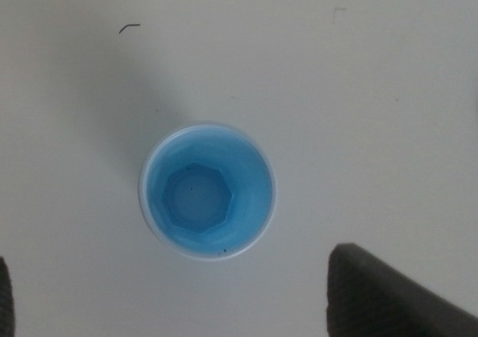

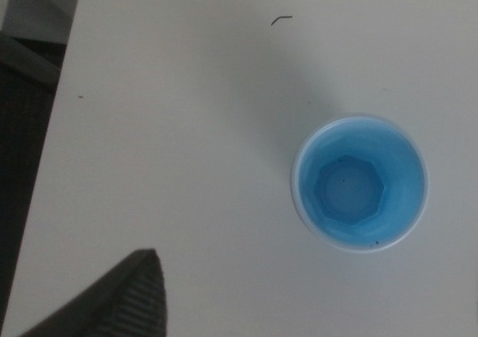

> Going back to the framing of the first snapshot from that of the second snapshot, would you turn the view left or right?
right
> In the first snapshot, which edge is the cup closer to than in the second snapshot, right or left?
left
